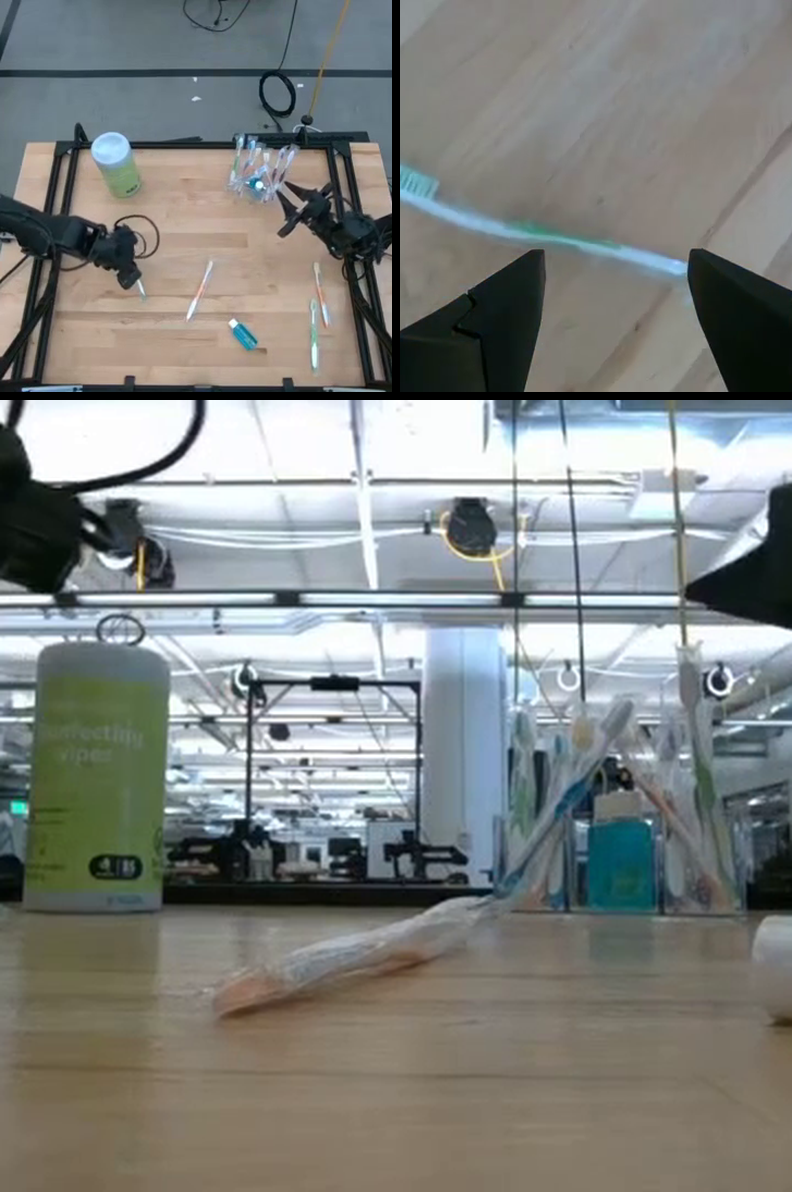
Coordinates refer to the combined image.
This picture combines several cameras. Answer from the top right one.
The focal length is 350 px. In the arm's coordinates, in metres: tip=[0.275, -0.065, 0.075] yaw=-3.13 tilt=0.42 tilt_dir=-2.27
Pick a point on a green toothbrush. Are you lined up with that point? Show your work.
Green toothbrush: at (520, 231)
Where the gripper would land: (555, 229)
Gap right in the picture ≈ -0.020 m
Gap up in the picture ≈ -0.001 m
Picture right, in the arm's axes = (cos(yaw), sin(yaw)) = (cos(-3.13), sin(-3.13)) = (-1.000, -0.012)
Picture up, in the arm's axes = (-sin(yaw), cos(yaw)) = (0.012, -1.000)
Move = gap right × picture right + gap up × picture up = -0.020 × (-1.000, -0.012) + (-0.001) × (0.012, -1.000) = (0.020, 0.001) m
New position = tip + move = (0.275, -0.065) + (0.020, 0.001) = (0.295, -0.064) m
Length of the move = √(0.020² + 0.001²) = 0.02002 m
Lined up (within 0.02 m)? 0.02002 ≥ 0.02, so no
